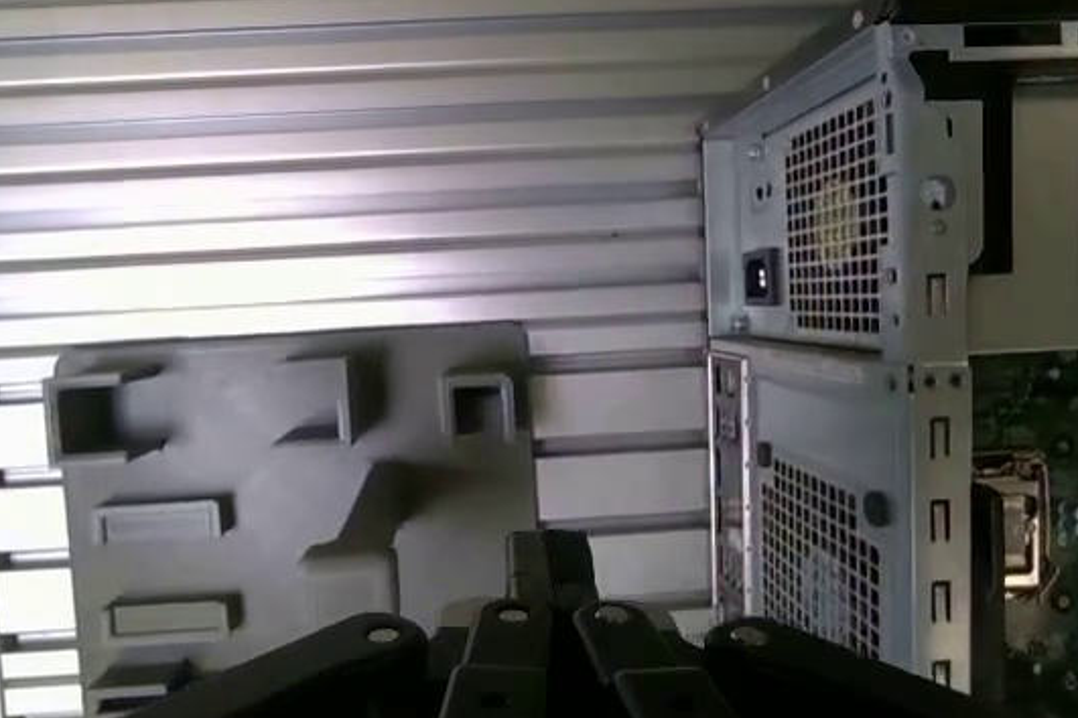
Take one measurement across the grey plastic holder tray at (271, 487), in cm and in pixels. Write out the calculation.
Actual size ≈ 21.5 cm
Edges: (69, 534), (531, 486)
Size in the image = √((531 - 69)² + (534 - 486)²) = 464 px
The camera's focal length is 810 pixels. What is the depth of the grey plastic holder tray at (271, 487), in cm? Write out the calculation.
Depth = focal length · actual size / size in the image = 810 · 21.5 / 464 = 37.5 cm
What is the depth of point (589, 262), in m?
0.37
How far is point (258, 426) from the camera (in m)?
0.37
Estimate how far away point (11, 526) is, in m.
0.37
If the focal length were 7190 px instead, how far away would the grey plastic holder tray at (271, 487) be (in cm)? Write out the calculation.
Depth = focal length · actual size / size in the image = 7190 · 21.5 / 464 = 333.2 cm
